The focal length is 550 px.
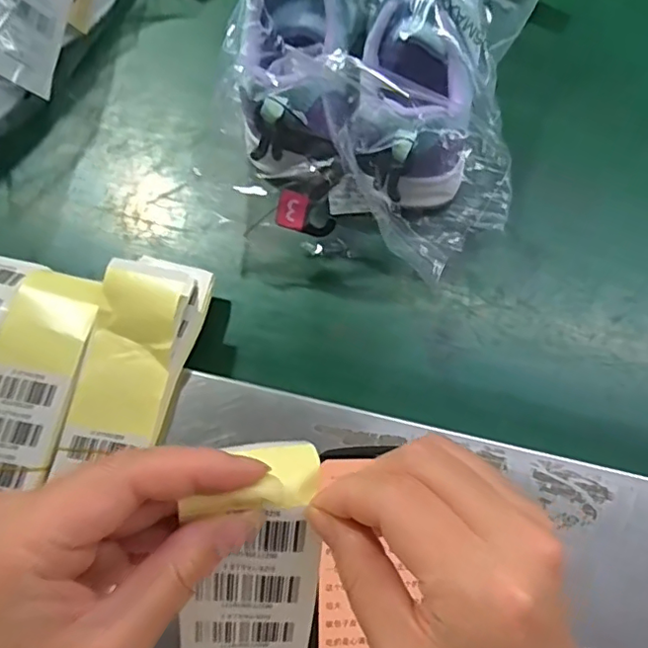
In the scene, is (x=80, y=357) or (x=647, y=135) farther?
(x=647, y=135)

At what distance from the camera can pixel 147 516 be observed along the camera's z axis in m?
0.19

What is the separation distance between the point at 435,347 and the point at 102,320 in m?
0.22

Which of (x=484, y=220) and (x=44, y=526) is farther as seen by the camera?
(x=484, y=220)

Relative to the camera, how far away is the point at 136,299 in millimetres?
374

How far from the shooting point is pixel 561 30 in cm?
48.7

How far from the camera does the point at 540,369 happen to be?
0.38 metres

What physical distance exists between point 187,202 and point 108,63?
14.3cm

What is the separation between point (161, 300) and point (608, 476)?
12.04 inches

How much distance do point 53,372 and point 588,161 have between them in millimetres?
424

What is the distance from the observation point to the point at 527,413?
1.207 ft

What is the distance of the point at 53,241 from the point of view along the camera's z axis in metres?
0.45

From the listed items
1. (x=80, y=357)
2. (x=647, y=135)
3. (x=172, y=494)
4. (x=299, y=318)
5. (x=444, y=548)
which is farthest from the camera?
(x=647, y=135)

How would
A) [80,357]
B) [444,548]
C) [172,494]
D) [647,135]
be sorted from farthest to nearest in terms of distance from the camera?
1. [647,135]
2. [80,357]
3. [172,494]
4. [444,548]

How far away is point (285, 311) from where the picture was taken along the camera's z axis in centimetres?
41.8

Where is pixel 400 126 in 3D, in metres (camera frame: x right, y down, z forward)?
(0.052, -0.122, 0.372)

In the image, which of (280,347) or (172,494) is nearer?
(172,494)

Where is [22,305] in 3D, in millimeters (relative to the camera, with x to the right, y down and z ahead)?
(-186, -7, 393)

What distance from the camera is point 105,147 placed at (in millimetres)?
479

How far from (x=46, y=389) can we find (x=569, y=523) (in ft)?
1.10

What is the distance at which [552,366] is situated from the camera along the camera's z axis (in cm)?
37.7

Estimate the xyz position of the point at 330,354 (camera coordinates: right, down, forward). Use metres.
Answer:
(0.007, 0.024, 0.407)

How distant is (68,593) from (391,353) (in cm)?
27.3
